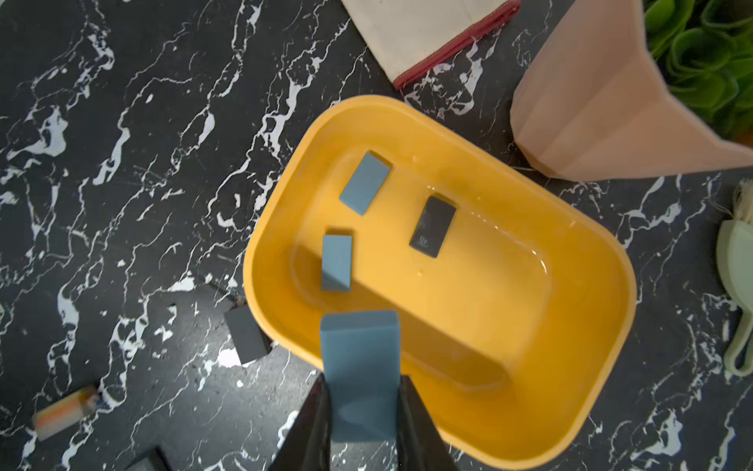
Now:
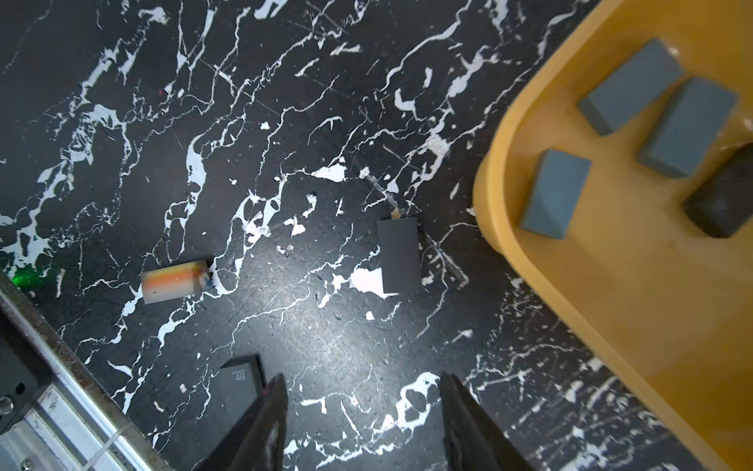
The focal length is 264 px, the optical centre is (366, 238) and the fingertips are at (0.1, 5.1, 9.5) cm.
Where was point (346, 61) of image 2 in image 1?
[175, 202]
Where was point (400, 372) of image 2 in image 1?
[274, 418]
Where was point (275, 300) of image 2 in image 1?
[161, 397]
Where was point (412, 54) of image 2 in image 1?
[222, 187]
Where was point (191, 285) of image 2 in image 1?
[80, 411]
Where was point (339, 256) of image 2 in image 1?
[205, 345]
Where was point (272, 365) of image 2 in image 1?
[171, 450]
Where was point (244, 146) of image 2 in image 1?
[107, 283]
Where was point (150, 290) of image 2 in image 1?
[42, 428]
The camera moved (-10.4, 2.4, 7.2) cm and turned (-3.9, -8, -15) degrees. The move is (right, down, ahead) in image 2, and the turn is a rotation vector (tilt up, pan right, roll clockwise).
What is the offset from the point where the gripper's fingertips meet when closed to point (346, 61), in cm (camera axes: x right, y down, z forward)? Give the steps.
Same point in image 1: (175, 202)
Lens distortion: small
Without the rotation = (175, 202) rotated by (3.9, 8, 15) degrees = (240, 147)
Shift in x = 240 - 346 = -106 px
Pixels from centre = 240 - 366 = -126 px
Depth = (focal length * move right - pixels from centre * move ahead) / shift = (264 * (-10.4) - (-126) * 7.2) / (-106) = (-2745.6 - (-907.2)) / (-106) = -1838.4 / (-106) = 17.3 cm
Right of the camera: about -1.3 cm
Down from the camera: about -10.7 cm
From the fingertips = (right, down, depth) - fingertips = (-1.3, -10.7, 17.3) - (0.1, 5.1, 9.5) = (-1.4, -15.8, 7.8) cm
Would the fingertips close on that exact spot? no
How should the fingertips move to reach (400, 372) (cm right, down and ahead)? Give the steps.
Same point in image 1: (274, 418)
Lens distortion: small
Without the rotation = (274, 418) rotated by (3.9, 8, 15) degrees = (279, 363)
Shift in x = 279 - 400 = -121 px
Pixels from centre = 279 - 366 = -87 px
Depth = (focal length * move right - pixels from centre * move ahead) / shift = (264 * (-10.4) - (-87) * 7.2) / (-121) = (-2745.6 - (-626.4)) / (-121) = -2119.2 / (-121) = 17.5 cm
Right of the camera: about 2.3 cm
Down from the camera: about 8.3 cm
From the fingertips = (right, down, depth) - fingertips = (2.3, 8.3, 17.5) - (0.1, 5.1, 9.5) = (2.2, 3.2, 8.0) cm
Would the fingertips close on that exact spot? no
